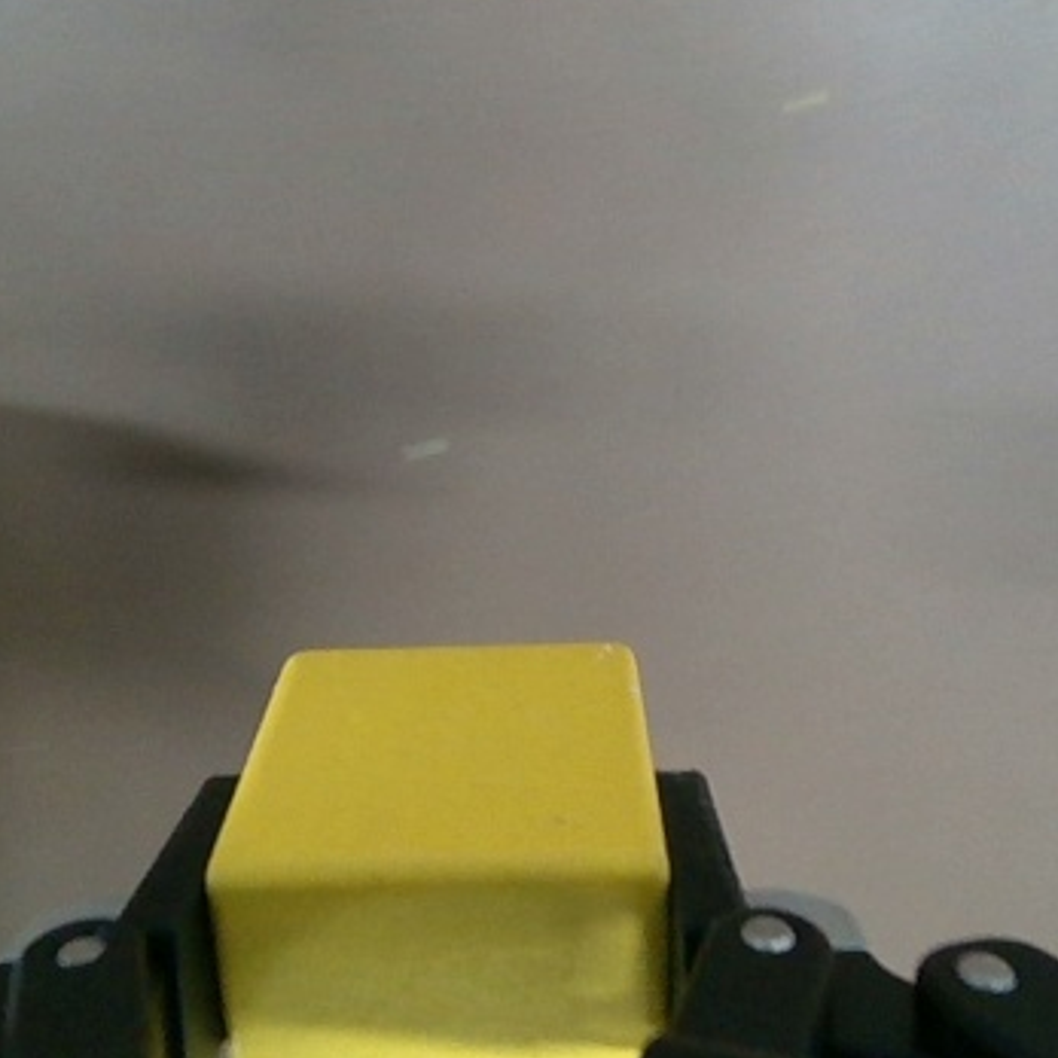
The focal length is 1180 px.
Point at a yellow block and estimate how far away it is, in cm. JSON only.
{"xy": [440, 858], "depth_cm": 13.1}
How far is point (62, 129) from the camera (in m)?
0.347
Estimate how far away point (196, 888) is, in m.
0.128
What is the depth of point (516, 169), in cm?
33.0
